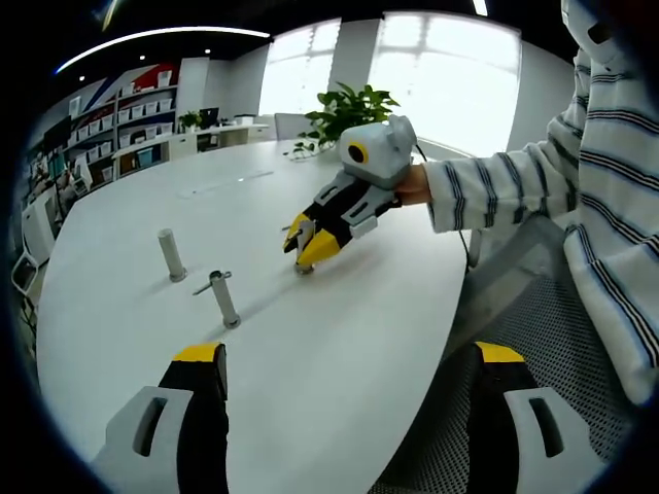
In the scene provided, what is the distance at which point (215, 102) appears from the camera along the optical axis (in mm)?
3517

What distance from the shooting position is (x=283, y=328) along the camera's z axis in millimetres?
198

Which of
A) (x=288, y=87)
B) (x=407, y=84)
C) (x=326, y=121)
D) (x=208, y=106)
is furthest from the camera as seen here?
(x=208, y=106)

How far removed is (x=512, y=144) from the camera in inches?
59.64

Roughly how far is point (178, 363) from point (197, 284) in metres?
0.183

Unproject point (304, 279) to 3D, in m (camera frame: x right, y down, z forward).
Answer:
(-0.048, 0.033, 0.259)

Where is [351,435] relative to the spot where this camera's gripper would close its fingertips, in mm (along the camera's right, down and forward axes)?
(2, 82, 7)

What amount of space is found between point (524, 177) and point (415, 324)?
252 millimetres

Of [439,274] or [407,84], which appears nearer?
[439,274]

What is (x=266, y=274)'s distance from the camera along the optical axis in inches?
10.05

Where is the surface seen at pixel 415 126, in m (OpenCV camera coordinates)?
(0.800, -1.414, 2.052)

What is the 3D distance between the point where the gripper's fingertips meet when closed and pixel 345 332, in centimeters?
9.3

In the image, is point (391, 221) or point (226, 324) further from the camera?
point (391, 221)

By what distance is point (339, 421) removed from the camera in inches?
5.21

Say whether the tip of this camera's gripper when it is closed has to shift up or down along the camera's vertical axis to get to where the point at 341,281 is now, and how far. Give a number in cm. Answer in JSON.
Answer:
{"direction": "up", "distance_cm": 2.3}

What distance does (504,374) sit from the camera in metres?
0.066

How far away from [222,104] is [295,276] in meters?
5.746

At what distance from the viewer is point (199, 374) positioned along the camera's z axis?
0.065 metres

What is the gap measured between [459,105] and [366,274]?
2411 millimetres

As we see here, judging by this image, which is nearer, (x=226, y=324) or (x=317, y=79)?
(x=226, y=324)

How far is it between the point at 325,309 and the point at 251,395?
0.120 meters

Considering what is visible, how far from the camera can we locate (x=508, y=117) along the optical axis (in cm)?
141.8

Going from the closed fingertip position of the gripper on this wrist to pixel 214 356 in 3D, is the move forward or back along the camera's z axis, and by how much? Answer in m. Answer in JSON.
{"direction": "back", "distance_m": 0.035}

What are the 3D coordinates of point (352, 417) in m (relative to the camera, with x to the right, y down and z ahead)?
(0.007, 0.131, 0.137)

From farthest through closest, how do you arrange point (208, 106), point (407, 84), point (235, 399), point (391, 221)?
point (208, 106) > point (407, 84) > point (391, 221) > point (235, 399)

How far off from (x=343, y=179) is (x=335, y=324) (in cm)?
17.4

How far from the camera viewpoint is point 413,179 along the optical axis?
25.3 centimetres
